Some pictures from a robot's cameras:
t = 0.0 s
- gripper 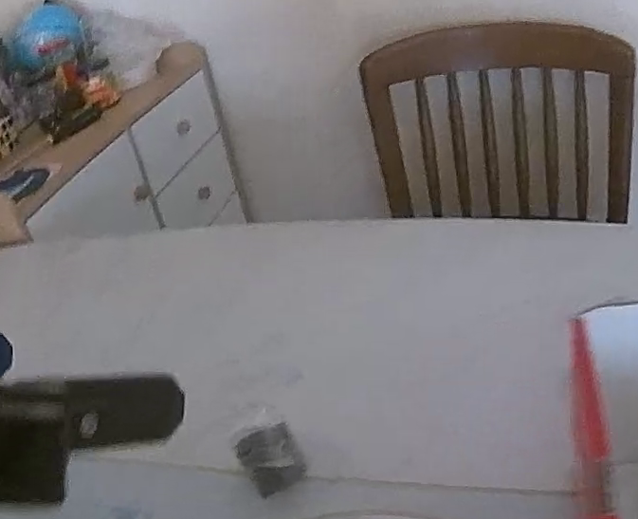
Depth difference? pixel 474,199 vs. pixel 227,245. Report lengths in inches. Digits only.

23.0

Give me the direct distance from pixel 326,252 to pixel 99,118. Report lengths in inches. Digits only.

26.4

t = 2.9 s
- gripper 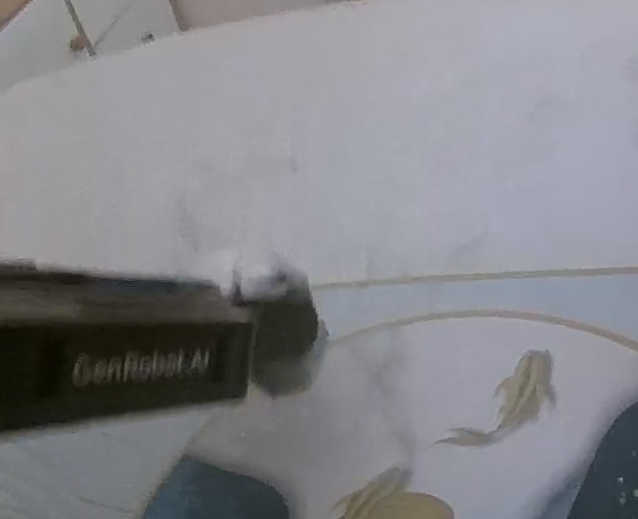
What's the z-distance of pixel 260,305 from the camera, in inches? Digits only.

7.7

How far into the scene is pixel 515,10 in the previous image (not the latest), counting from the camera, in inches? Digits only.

44.7

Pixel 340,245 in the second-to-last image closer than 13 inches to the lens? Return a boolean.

false

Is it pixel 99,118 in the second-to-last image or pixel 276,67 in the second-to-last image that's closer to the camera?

pixel 99,118 in the second-to-last image

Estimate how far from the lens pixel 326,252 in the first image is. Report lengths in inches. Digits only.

25.0

